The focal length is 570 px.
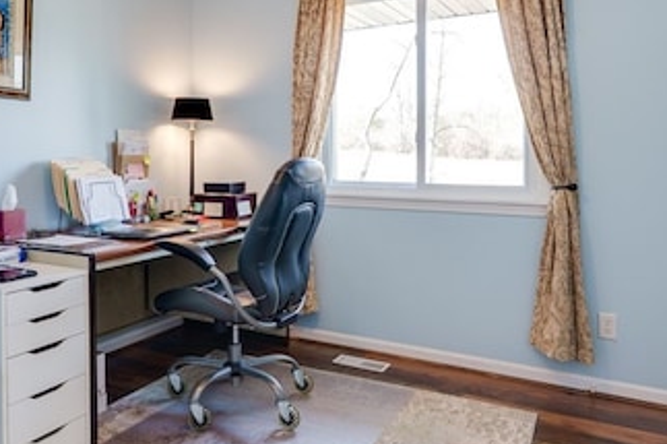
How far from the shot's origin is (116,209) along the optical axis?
281 cm

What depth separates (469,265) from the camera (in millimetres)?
3160

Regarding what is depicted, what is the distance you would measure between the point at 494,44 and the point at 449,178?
0.74 metres

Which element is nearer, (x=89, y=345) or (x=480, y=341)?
(x=89, y=345)

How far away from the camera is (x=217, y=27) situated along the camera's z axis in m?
3.62

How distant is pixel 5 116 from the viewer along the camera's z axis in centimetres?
248

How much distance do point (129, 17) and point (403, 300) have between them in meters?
2.26

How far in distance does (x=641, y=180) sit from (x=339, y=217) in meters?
1.48

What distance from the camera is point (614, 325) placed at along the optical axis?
2946mm

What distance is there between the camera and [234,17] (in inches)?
140

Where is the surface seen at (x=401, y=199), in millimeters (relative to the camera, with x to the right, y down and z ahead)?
(353, -142, 3251)

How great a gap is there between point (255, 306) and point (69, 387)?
791mm

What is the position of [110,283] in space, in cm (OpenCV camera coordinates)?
(-127, 34, 318)

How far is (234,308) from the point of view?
2.45 m

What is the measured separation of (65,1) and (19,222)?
1.20 metres

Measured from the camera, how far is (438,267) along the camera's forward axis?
3.22m

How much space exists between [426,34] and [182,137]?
5.61ft

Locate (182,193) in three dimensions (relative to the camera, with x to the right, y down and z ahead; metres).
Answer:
(-1.03, -0.20, 3.80)

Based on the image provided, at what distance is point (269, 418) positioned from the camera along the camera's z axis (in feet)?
8.41

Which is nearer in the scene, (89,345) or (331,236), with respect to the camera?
(89,345)

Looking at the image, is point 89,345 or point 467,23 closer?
point 89,345
